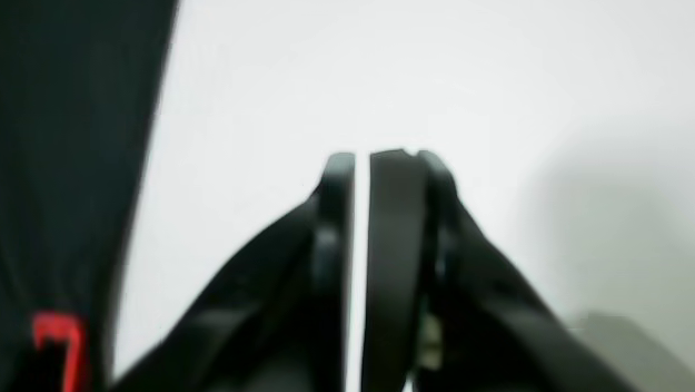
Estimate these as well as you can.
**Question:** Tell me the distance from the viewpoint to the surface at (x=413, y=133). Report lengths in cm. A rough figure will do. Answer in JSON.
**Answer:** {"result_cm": 21}

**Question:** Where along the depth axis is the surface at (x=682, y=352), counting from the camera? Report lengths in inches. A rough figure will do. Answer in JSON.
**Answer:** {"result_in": 6}

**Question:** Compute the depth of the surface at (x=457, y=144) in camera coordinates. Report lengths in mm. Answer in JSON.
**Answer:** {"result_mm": 202}

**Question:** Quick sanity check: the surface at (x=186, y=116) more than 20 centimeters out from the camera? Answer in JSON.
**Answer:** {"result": true}

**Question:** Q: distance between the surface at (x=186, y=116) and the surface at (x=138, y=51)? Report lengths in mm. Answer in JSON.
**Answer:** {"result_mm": 47}

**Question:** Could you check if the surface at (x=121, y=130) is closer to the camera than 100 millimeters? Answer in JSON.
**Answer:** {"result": false}

